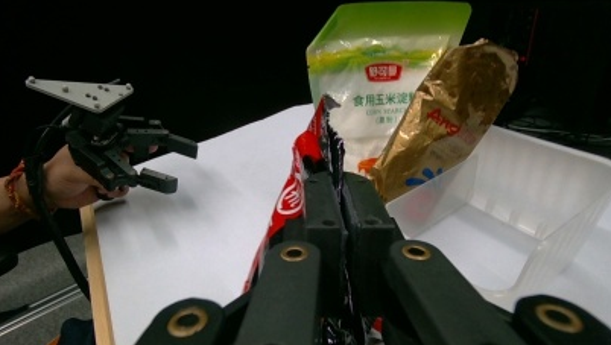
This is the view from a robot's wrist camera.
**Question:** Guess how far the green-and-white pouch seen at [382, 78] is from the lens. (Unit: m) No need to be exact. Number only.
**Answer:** 0.33

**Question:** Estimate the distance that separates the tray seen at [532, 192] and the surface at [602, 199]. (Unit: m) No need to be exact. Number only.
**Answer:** 0.08

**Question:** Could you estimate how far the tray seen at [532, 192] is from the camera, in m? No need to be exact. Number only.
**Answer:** 0.30

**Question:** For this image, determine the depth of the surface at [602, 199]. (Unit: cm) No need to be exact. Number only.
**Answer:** 22

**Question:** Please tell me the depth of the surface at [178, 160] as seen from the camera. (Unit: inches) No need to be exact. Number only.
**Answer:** 22

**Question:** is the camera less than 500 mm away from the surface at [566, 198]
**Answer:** Yes.

